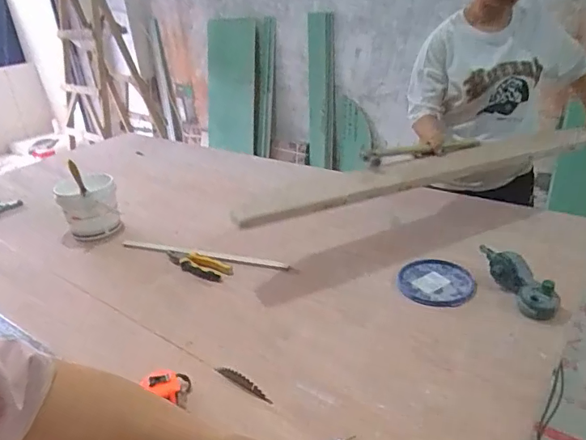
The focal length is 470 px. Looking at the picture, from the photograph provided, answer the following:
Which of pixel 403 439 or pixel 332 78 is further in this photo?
pixel 332 78

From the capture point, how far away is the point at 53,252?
4.018 feet

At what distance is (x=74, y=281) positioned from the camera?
3.625 ft

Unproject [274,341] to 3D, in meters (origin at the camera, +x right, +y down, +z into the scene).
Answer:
(-0.034, 0.225, 0.877)

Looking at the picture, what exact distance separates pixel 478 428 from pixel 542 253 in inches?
23.52

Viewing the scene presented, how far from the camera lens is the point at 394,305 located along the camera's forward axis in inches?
37.58

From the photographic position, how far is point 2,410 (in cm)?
33.6

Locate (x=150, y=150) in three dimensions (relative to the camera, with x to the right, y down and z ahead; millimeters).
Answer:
(-572, -282, 1906)

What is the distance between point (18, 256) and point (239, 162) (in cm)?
74.0

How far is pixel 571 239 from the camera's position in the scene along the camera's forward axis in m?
1.139

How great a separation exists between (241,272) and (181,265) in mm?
150

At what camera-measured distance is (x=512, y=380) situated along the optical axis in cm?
76.1

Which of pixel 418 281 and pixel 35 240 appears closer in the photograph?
pixel 418 281

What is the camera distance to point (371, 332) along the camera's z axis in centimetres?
87.9

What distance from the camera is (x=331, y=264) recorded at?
42.89 inches

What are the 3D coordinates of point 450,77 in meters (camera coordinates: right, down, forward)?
(0.460, -0.417, 1.384)

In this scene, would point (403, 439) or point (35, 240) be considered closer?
point (403, 439)

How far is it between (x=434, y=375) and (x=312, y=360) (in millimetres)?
206

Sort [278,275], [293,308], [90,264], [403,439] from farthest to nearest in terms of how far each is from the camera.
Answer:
[90,264] > [278,275] > [293,308] > [403,439]

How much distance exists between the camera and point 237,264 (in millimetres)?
1107

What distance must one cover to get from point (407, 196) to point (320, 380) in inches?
25.82

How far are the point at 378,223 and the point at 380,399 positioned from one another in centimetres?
62.2

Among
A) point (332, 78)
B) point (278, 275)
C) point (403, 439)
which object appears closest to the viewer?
point (403, 439)
